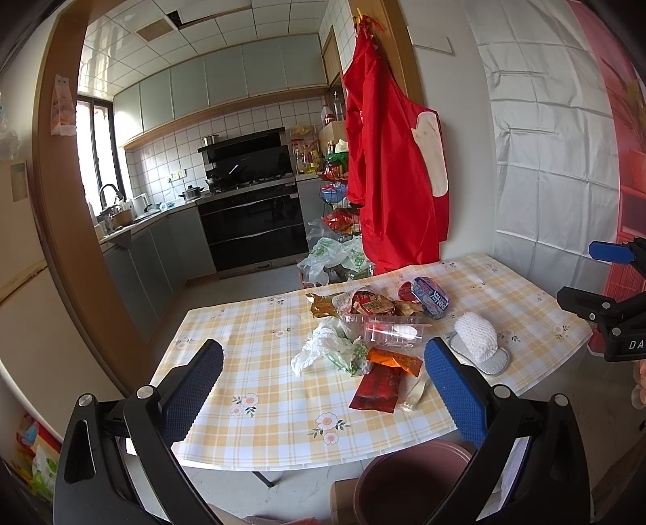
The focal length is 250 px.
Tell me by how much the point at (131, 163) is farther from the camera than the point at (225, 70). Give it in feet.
Something like 1.1 feet.
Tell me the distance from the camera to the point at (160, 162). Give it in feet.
It's roughly 7.1 feet from the lens.
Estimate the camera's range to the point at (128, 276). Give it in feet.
The point at (128, 276) sits about 4.0 feet away.
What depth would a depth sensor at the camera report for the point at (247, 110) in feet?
About 7.0 feet from the camera.
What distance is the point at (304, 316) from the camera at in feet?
It's about 2.3 feet away.
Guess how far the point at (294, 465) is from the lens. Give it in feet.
The camera is 1.0 feet from the point at (294, 465).
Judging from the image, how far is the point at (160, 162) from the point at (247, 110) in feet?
3.7 feet
